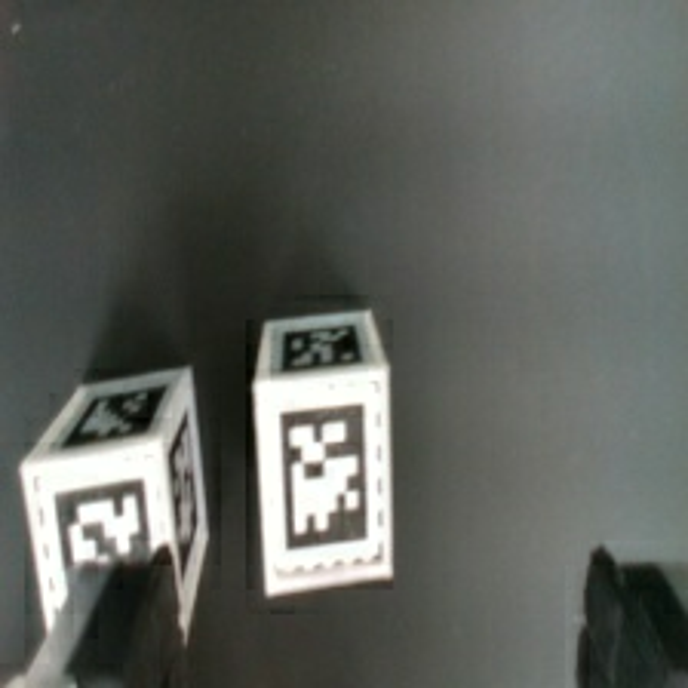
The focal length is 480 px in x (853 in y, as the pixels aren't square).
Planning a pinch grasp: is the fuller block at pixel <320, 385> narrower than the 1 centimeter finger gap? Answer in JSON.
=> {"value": false}
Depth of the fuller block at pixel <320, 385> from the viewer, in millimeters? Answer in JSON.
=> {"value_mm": 109}
